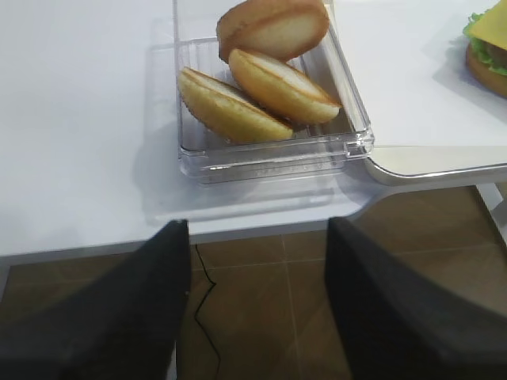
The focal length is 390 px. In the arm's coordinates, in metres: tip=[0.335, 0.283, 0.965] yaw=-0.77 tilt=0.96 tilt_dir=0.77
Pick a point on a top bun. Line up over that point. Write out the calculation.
Top bun: pixel (280, 29)
Spot straight below the gripper: (243, 344)
Offset right in the image ≈ 0.025 m
Offset up in the image ≈ 0.215 m
Image right, in the arm's axes = (cos(yaw), sin(yaw)) = (cos(-0.77), sin(-0.77)) = (0.718, -0.696)
Image up, in the arm's axes = (-sin(yaw), cos(yaw)) = (0.696, 0.718)
Move = offset right × image right + offset up × image up = 0.025 × (0.718, -0.696) + 0.215 × (0.696, 0.718) = (0.168, 0.137) m
Goal = tip + move = (0.335, 0.283) + (0.168, 0.137) = (0.503, 0.420) m
Distance to move = √(0.168² + 0.137²) = 0.217 m
Lined up before the move (within 0.02 m)? 0.217 ≥ 0.02, so no
